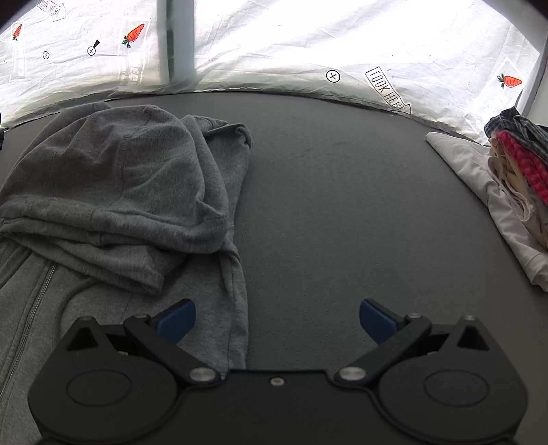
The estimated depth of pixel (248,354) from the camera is 144 mm.
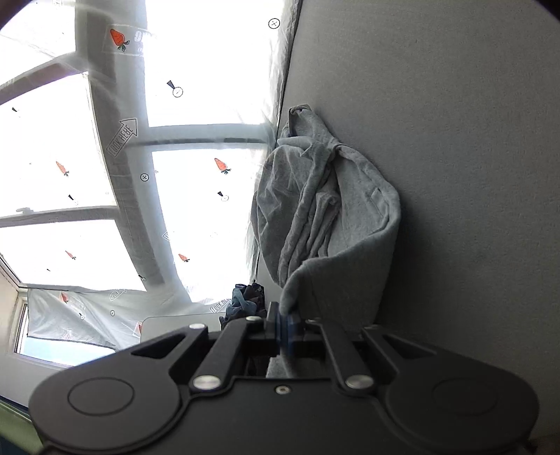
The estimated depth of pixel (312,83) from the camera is 386 mm.
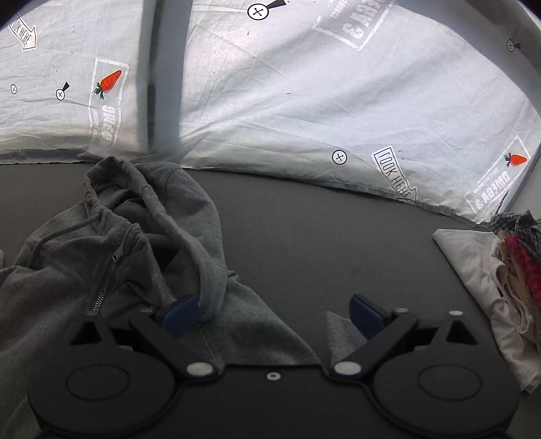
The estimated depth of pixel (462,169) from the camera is 423 mm.
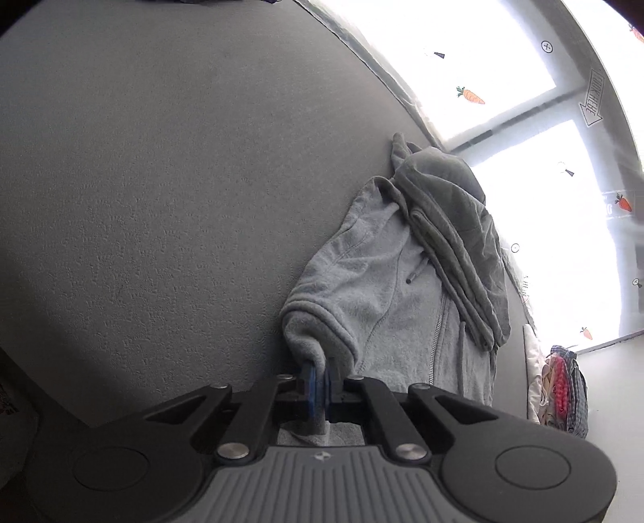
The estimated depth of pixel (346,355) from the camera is 174 mm.
